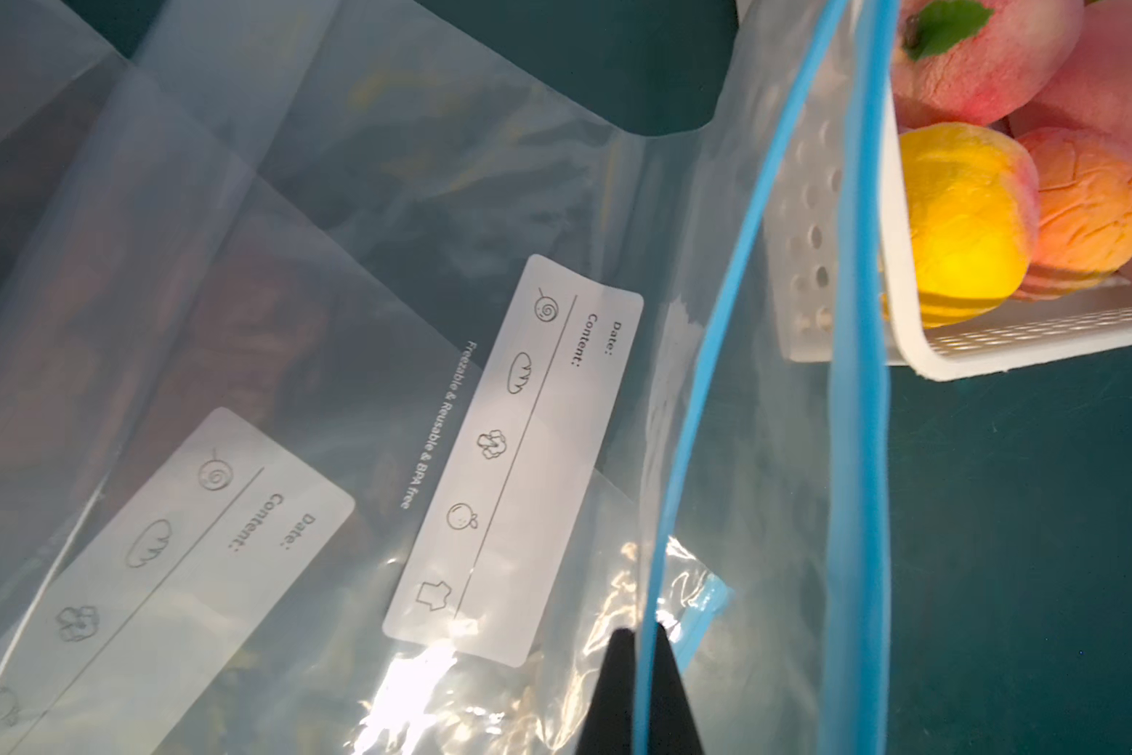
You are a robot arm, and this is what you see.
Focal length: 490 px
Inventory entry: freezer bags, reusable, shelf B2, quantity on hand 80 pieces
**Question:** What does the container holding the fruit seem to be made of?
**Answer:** White plastic

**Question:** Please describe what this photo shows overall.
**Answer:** Clear plastic zip-top bags with blue seals and printed writing panels lie over a dark green surface, and one bag's opening is close to the camera. At the upper right is a basket holding peach-like fruit in pink, yellow and orange. A dark, pointed gripper tip shows at the bottom edge.

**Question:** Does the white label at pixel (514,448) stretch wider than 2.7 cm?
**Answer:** Yes

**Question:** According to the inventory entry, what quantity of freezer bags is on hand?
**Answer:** 80 pieces

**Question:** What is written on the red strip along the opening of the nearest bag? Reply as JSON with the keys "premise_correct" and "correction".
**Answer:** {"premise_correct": false, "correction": "The strips along the bag's opening are blue, not red, and no writing can be seen on them."}

